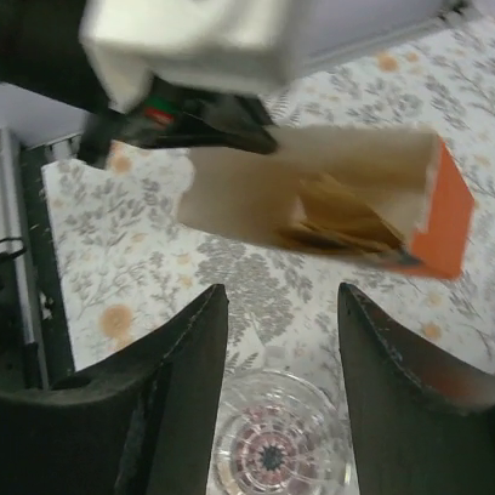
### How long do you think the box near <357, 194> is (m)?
about 0.16 meters

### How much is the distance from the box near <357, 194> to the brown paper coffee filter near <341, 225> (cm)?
about 2 centimeters

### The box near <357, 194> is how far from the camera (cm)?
about 25 centimeters

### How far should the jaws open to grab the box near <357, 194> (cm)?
about 7 centimeters

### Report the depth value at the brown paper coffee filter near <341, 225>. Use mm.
about 254 millimeters

